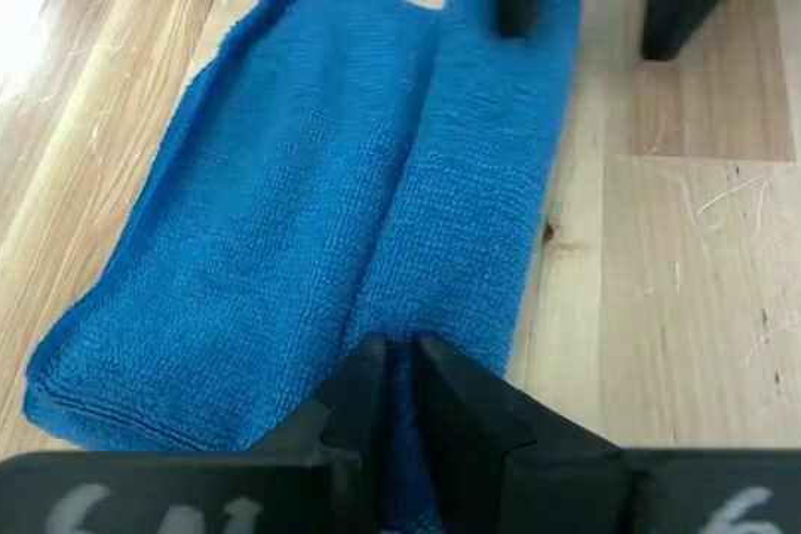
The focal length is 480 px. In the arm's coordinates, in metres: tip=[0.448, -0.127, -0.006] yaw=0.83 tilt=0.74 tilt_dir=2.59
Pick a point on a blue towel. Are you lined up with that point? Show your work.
Blue towel: at (390, 315)
Where the gripper would land if lowered vertically: (396, 357)
Gap right in the image ≈ -0.001 m
Gap up in the image ≈ 0.009 m
Image right, in the arm's axes = (cos(yaw), sin(yaw)) = (cos(0.83), sin(0.83)) = (0.675, 0.738)
Image up, in the arm's axes = (-sin(yaw), cos(yaw)) = (-0.738, 0.675)
Move = gap right · image right + gap up · image up = -0.001 · (0.675, 0.738) + 0.009 · (-0.738, 0.675) = (-0.007, 0.005) m
Target = tip + move = (0.448, -0.127) + (-0.007, 0.005) = (0.441, -0.122) m
Length of the move = √((-0.007)² + 0.005²) = 0.009 m
Lined up (within 0.02 m)? 0.009 < 0.02, so yes
